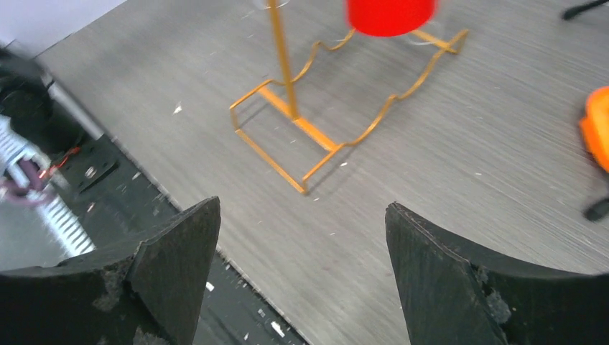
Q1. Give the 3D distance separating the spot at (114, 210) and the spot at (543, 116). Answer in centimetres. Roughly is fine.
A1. 61

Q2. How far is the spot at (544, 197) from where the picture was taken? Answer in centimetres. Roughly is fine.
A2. 38

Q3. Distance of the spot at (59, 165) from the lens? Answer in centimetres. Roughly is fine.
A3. 45

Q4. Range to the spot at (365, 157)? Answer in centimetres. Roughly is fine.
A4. 43

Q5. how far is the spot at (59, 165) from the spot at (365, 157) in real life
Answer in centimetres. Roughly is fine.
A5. 45

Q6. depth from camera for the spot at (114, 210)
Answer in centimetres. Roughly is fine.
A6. 42

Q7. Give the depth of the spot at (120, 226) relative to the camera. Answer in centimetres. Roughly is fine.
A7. 41

